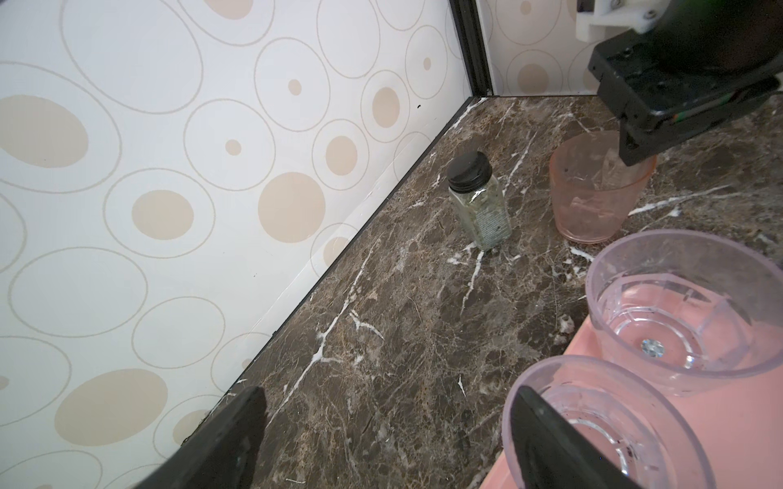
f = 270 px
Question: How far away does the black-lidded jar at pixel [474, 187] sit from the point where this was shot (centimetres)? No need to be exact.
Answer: 26cm

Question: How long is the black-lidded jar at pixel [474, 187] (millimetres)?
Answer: 108mm

